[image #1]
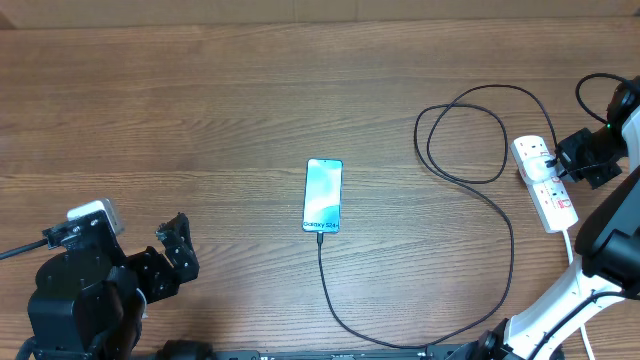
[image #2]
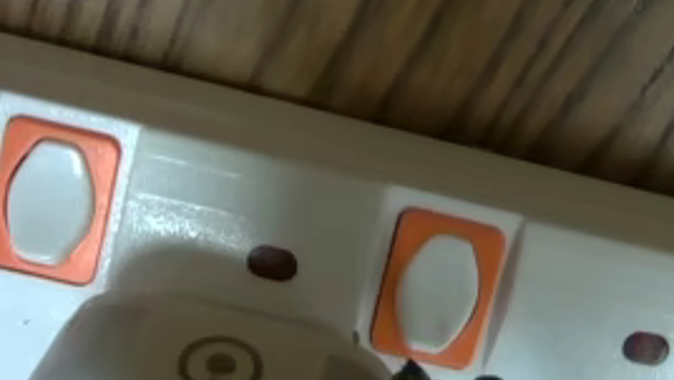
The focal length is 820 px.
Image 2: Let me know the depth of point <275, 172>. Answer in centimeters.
roughly 11.4 cm
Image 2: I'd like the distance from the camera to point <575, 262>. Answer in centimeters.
roughly 11.4 cm
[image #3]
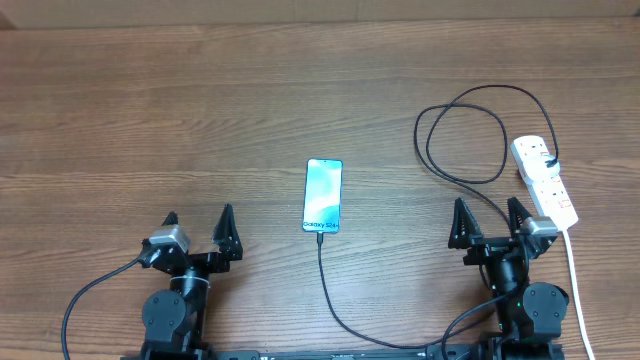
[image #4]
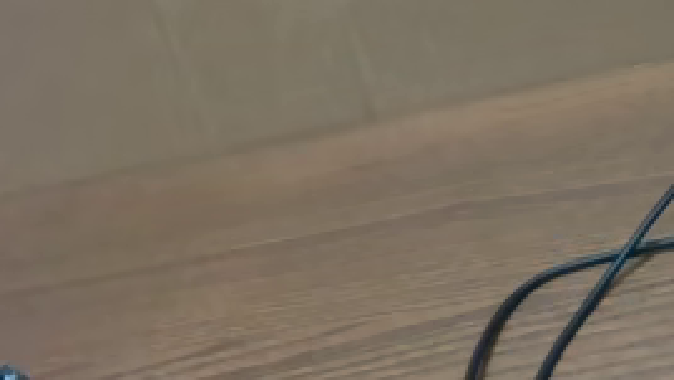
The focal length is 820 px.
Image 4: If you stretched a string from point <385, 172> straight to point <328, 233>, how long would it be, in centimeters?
roughly 7.1 cm
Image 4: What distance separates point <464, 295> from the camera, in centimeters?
roughly 42.8 cm
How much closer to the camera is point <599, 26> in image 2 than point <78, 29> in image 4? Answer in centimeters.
57.8 cm
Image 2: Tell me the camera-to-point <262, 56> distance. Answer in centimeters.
roughly 12.8 cm
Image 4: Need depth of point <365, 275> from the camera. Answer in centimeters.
roughly 47.6 cm
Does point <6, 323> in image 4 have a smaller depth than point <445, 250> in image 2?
no
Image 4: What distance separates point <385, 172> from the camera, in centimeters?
roughly 57.8 cm
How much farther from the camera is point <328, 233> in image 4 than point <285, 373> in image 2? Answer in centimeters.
43.5 cm
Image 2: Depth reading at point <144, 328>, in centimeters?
roughly 10.4 cm
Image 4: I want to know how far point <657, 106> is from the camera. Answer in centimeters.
roughly 52.8 cm
